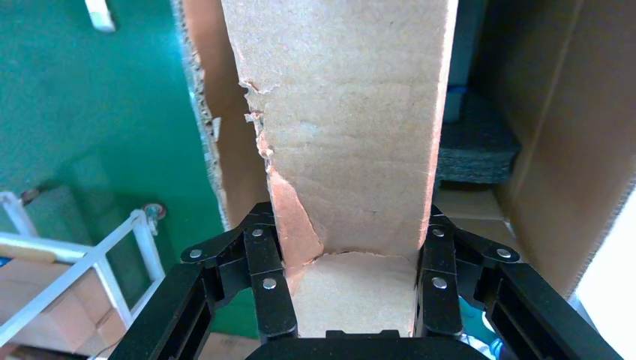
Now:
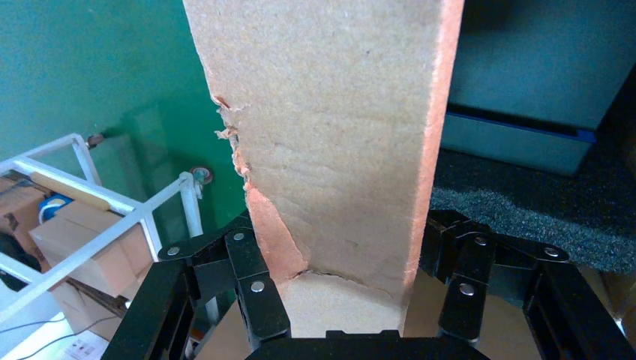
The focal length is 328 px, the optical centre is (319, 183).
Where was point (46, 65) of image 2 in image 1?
out of view
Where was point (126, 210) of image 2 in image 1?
[76, 257]
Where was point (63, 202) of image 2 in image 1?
[0, 263]
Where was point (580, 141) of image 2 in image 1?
[458, 93]
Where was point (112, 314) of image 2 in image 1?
out of view
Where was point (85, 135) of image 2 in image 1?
[18, 192]
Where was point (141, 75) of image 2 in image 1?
[75, 120]
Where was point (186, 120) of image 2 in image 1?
[129, 158]
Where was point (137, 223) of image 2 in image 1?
[90, 268]
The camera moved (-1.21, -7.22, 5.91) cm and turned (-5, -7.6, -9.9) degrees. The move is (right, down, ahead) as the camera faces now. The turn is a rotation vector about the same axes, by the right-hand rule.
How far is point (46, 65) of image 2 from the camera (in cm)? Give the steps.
In image 1: out of view, so can't triangulate
Depth ≈ 142.4 cm
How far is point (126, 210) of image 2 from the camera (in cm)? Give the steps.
In image 1: (76, 257)
Lens distortion: small
Corrected for the turn = (76, 257) rotated by (5, 7.6, 9.9) degrees = (134, 188)
Disparity in y = 188 − 210 = -22 px
Pixels from centre = 188 − 183 = 5 px
Depth = (focal length × move down − pixels from centre × move ahead) / disparity = (328 × (-7.22) − 5 × 5.91) / (-22) = (-2368.16 − 29.55) / (-22) = -2397.71 / (-22) = 109.0 cm
